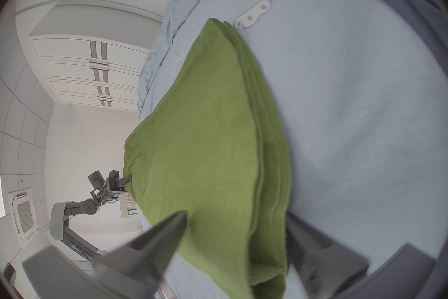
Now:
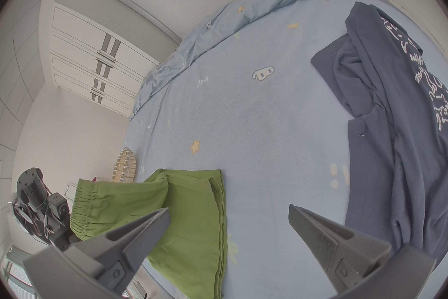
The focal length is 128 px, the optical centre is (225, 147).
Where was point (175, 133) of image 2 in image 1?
hidden
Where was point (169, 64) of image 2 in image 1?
[153, 50]
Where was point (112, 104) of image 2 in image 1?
[122, 104]
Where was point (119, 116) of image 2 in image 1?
[133, 113]
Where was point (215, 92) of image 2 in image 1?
hidden
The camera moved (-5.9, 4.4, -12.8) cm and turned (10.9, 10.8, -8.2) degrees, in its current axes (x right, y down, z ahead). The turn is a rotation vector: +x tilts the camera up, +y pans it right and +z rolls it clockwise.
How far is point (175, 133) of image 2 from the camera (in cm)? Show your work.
In image 1: hidden, so can't triangulate
Depth by eye: about 40.5 cm
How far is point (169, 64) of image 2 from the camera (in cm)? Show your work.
In image 1: (153, 50)
Lens distortion: too large to triangulate
Depth by eye: about 62.9 cm
